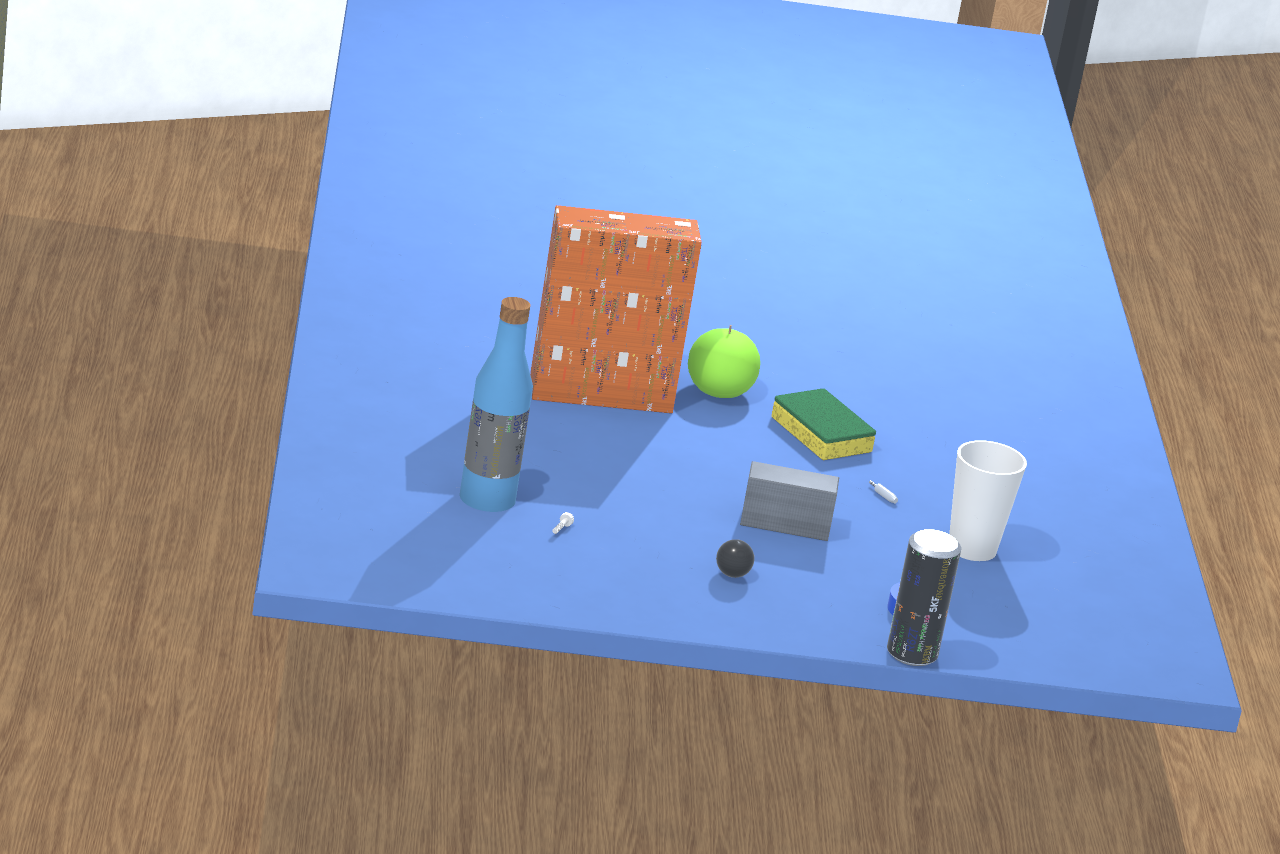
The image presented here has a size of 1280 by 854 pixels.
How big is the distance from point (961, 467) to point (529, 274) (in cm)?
72.8

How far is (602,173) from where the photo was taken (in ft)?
15.541

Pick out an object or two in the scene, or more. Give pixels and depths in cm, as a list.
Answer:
- bottle [499,416]: 386.2 cm
- box [615,309]: 410.8 cm

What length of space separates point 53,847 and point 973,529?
47.76 inches

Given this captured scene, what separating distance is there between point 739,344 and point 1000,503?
0.409 metres

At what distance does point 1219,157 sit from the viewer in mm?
6886

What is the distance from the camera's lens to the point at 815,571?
3.905 meters

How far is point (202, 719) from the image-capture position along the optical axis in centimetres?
471.0

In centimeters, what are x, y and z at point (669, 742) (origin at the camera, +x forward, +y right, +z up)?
(482.4, 3.8, -40.9)

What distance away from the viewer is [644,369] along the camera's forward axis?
414.6cm

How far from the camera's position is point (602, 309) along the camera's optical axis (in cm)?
410.7

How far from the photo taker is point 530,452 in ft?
13.271

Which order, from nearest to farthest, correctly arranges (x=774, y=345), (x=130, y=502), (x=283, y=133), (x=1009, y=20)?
(x=774, y=345)
(x=130, y=502)
(x=1009, y=20)
(x=283, y=133)

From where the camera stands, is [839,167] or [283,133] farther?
[283,133]

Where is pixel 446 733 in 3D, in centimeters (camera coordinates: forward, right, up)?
(476.4, -24.8, -39.3)

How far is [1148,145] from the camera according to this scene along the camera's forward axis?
6.887 meters

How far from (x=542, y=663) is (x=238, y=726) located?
45.4 centimetres

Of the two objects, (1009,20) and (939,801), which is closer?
(939,801)
